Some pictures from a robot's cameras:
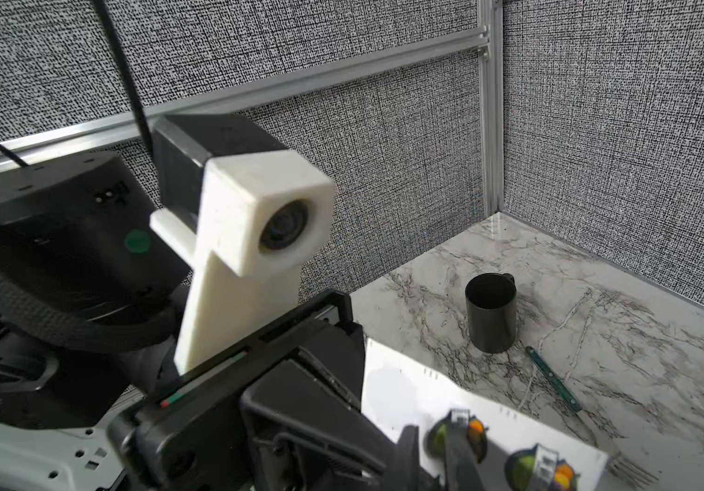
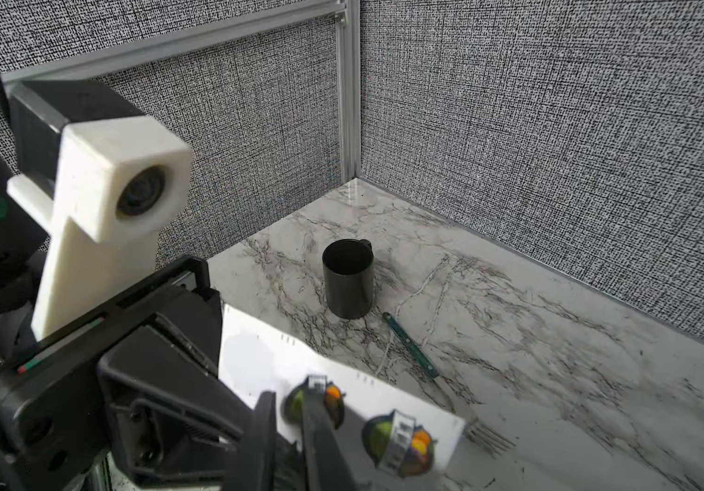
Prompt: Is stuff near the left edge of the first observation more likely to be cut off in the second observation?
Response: yes

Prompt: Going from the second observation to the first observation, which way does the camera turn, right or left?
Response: left

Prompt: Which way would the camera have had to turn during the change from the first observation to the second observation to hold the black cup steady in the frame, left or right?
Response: left

